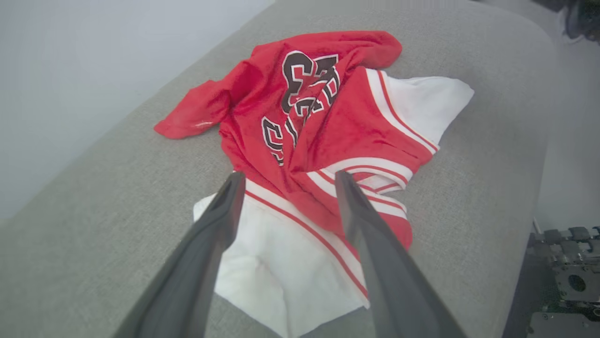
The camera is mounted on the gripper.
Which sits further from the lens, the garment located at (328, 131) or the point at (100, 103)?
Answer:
point at (100, 103)
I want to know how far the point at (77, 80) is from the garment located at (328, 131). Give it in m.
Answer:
0.463
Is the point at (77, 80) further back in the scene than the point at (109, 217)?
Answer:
yes
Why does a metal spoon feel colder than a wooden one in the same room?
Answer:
Metal conducts heat away from your hand faster than wood does.
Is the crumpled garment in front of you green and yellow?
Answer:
No, it's red and white.
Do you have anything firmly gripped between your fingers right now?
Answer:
No, my fingers look open and don't appear to be gripping anything.
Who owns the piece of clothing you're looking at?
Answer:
I can't tell who owns it from the photo.
